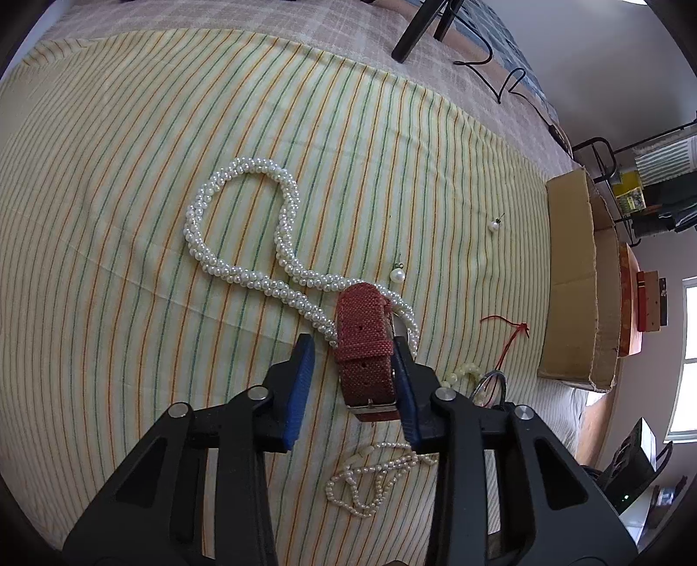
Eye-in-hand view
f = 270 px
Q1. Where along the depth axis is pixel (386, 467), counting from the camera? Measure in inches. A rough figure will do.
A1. Looks like 5 in.

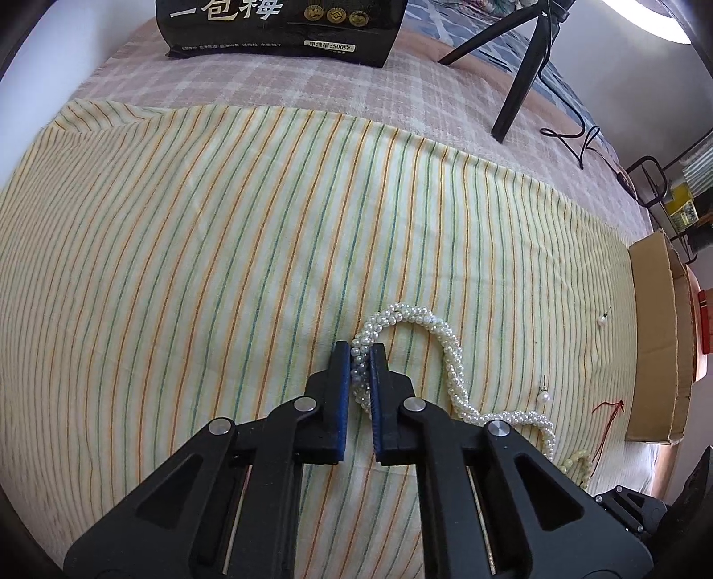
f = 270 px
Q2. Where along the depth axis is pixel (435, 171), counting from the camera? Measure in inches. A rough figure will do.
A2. Looks like 7 in.

